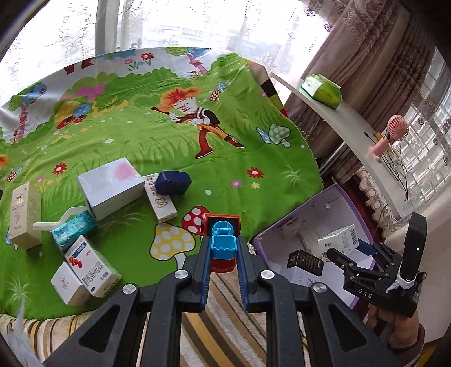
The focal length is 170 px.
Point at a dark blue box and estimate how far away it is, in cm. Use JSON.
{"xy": [171, 182], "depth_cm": 23.5}
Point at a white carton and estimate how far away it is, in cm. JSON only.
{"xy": [93, 269], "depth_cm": 14.6}
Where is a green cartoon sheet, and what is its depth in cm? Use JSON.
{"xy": [193, 111], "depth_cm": 40.1}
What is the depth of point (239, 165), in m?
0.336
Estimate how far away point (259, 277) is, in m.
0.076
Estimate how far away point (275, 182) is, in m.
0.334
